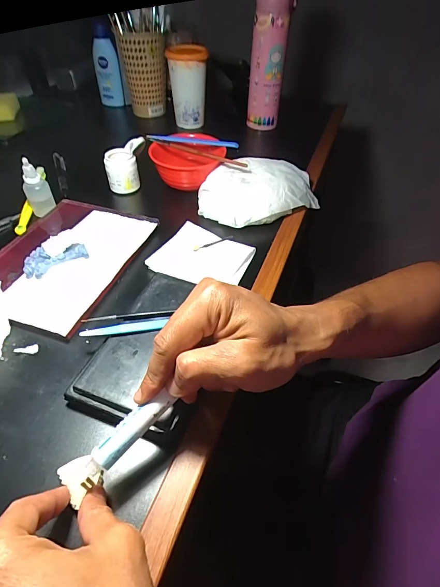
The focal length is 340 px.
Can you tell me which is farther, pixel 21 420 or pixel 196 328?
pixel 21 420

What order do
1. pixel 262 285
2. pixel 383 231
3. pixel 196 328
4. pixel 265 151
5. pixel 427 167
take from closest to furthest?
pixel 196 328 → pixel 262 285 → pixel 265 151 → pixel 427 167 → pixel 383 231

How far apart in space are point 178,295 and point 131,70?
564 millimetres

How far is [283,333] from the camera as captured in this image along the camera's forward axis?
0.760 ft

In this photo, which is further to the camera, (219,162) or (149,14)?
(149,14)

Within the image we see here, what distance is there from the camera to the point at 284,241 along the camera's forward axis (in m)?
0.43

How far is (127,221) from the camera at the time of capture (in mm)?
445

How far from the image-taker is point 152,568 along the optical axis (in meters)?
0.21

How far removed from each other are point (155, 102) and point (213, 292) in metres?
0.64

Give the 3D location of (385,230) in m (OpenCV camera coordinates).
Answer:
(0.665, -0.253, 1.368)

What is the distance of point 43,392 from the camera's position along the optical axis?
0.29 metres

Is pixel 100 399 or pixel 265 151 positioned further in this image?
pixel 265 151

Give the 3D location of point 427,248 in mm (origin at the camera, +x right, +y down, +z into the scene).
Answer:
(909, -196, 1491)

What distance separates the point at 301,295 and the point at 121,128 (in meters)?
0.94

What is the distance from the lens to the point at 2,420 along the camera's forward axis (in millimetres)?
273

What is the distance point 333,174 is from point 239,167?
68.2cm

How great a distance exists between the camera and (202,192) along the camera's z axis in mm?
470

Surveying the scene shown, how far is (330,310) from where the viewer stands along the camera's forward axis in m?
0.27

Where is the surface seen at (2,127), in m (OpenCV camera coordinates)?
(-0.438, -0.335, 0.684)

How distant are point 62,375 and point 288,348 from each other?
8.01 inches

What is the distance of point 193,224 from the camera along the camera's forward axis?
43.6 centimetres

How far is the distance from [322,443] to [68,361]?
37.0 cm

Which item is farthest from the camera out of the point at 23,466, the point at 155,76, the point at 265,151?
the point at 265,151
